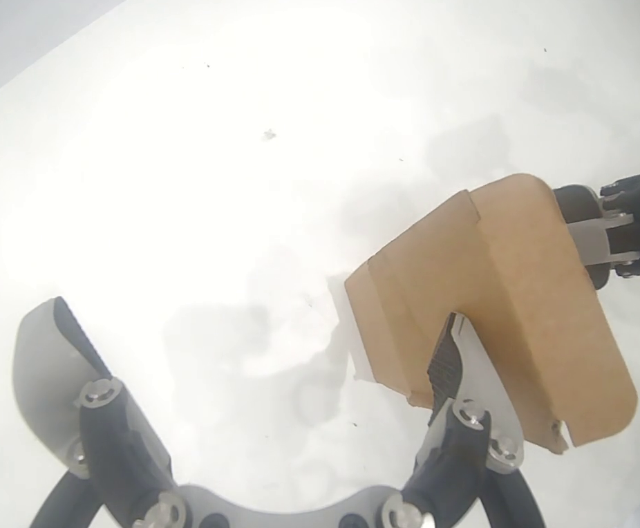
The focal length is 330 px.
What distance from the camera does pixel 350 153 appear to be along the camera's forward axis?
278mm

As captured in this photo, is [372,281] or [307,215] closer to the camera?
[372,281]

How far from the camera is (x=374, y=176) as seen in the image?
27.6cm

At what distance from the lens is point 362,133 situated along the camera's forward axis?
0.927ft

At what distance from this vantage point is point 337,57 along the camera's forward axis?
0.294 meters

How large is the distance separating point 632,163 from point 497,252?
28.6 centimetres

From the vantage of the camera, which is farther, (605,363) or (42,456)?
(42,456)

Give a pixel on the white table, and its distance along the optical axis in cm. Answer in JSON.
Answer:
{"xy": [205, 144], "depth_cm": 27.1}

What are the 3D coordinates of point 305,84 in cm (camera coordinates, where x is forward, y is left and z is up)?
(28.7, 1.2, 14.8)

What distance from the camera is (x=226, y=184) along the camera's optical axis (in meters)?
0.266

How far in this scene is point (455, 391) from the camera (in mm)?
92

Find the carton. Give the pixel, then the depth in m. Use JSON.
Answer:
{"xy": [516, 296], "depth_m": 0.112}

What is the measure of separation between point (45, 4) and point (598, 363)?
0.470m

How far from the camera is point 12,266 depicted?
0.240 meters

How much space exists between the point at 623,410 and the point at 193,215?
26.6 cm

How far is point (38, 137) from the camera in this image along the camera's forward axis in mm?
261

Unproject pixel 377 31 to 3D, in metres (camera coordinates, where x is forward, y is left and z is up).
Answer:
(0.302, -0.049, 0.198)

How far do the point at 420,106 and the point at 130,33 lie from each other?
0.256 metres

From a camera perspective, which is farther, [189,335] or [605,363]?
[189,335]
